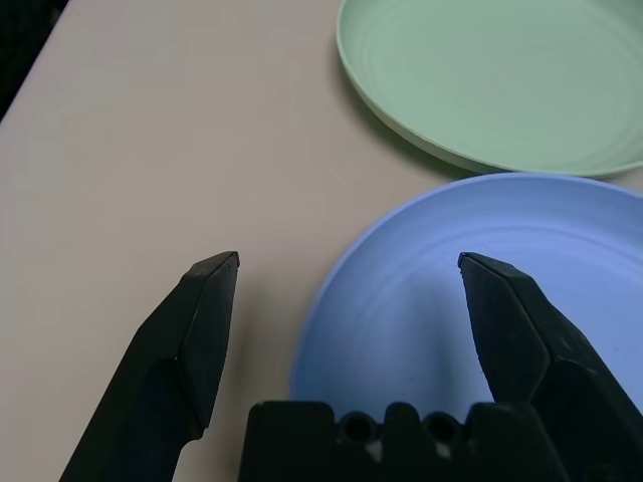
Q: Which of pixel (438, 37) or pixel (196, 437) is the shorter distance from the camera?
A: pixel (196, 437)
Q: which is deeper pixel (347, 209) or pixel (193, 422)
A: pixel (347, 209)
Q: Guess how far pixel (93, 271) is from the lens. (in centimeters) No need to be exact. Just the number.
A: 17
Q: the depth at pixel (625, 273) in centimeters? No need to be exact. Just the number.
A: 16
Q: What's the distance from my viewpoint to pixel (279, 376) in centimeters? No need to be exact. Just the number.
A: 15
